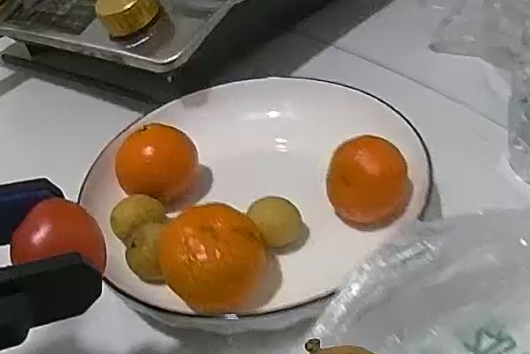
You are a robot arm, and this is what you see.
Width-wise, the orange at x=208, y=251 comes in at 44 millimeters.
The vector from the round white plate at x=267, y=136 to the orange at x=208, y=251 has a length of 126 millimeters.
Seen from the camera, of the orange at x=208, y=251 and the round white plate at x=267, y=136 the further one is the round white plate.
